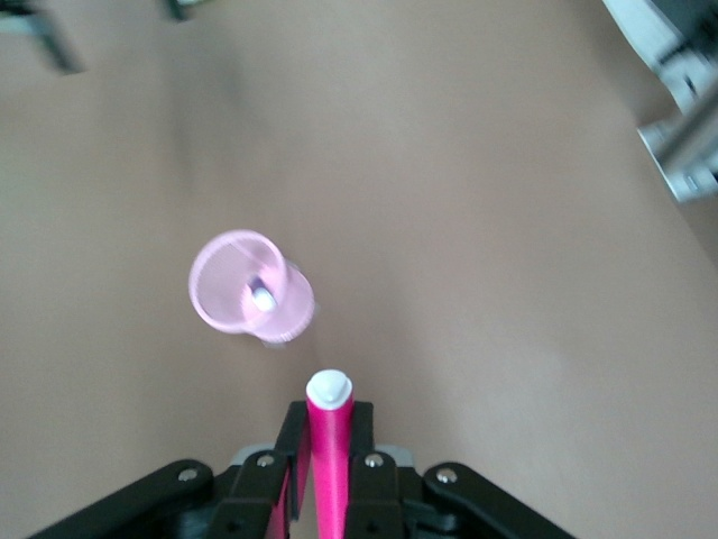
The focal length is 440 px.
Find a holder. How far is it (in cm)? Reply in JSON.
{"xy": [230, 271], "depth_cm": 40.4}
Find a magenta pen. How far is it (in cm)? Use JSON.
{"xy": [329, 438], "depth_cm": 14.5}
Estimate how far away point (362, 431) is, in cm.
13.7
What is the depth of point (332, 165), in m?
0.505
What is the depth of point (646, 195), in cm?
43.0
